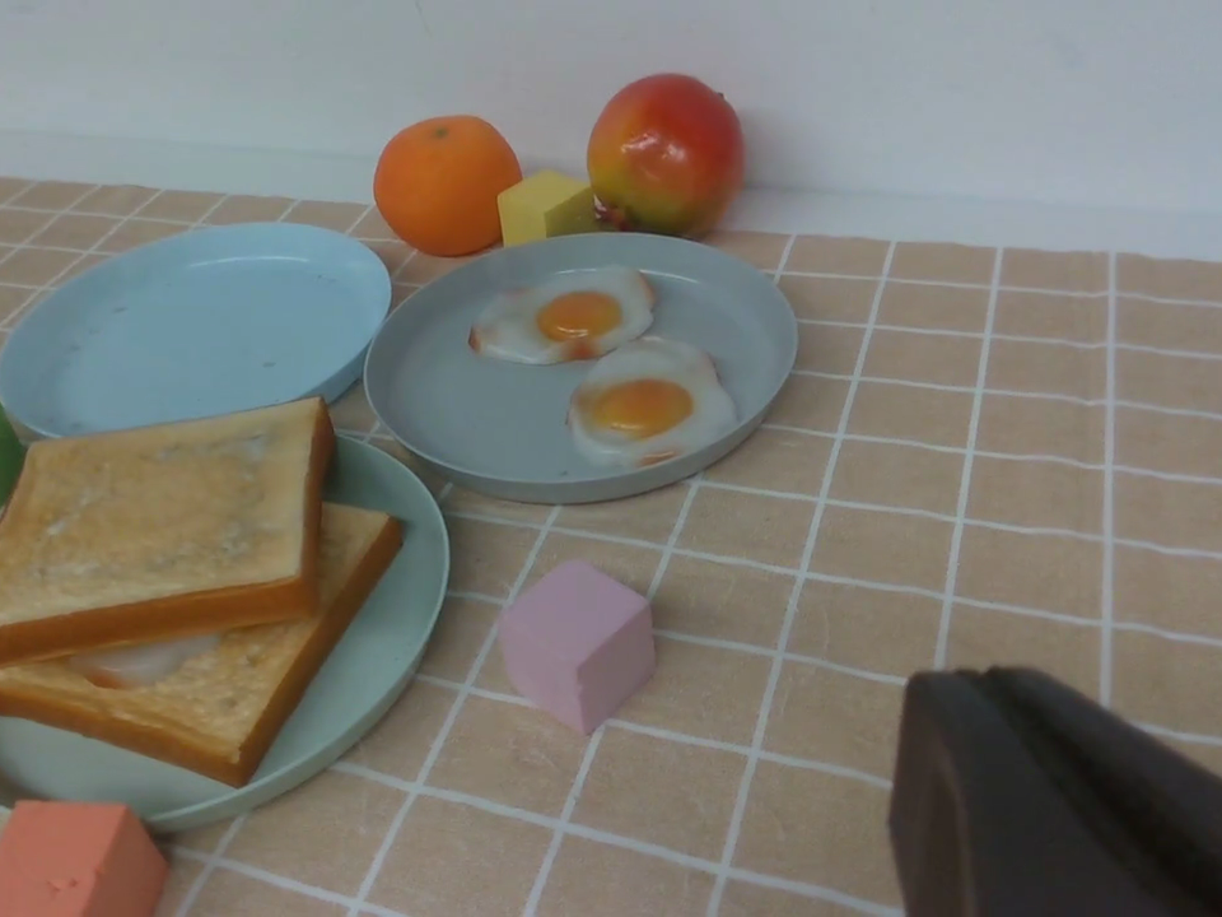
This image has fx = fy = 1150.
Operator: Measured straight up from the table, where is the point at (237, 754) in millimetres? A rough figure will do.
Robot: 15 millimetres
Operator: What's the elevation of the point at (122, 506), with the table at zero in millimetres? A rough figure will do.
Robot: 47 millimetres
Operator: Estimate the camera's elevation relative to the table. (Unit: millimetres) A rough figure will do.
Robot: 298 millimetres
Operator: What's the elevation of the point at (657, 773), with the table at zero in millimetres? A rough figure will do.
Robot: 0 millimetres
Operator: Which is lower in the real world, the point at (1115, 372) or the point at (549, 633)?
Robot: the point at (1115, 372)
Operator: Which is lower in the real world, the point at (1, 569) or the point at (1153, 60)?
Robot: the point at (1, 569)
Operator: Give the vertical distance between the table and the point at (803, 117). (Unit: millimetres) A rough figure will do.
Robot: 38 millimetres
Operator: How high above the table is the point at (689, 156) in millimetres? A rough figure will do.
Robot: 52 millimetres
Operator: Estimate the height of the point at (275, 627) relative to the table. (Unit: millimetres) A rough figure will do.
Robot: 17 millimetres
